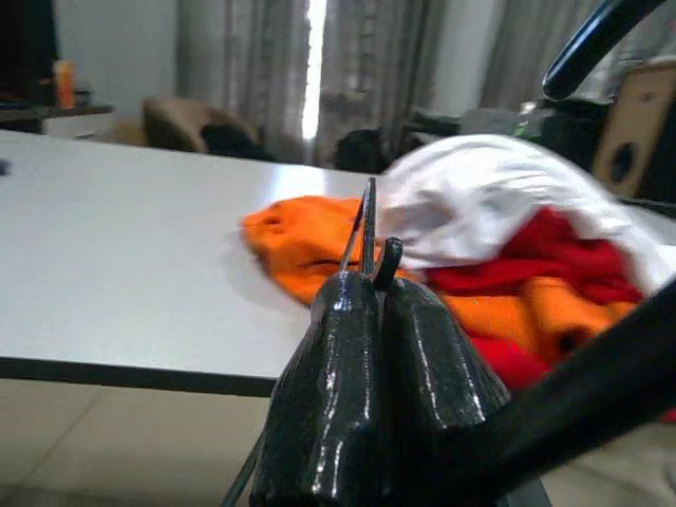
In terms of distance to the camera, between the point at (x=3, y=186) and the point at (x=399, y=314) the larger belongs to the point at (x=3, y=186).
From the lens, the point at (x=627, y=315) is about 6.6 cm away.
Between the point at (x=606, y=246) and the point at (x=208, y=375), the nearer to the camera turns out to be the point at (x=208, y=375).
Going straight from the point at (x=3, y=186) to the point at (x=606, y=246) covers 64.9 cm.
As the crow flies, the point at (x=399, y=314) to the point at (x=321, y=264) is 28.0 cm.
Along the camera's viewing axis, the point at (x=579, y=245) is 31.8 cm out.
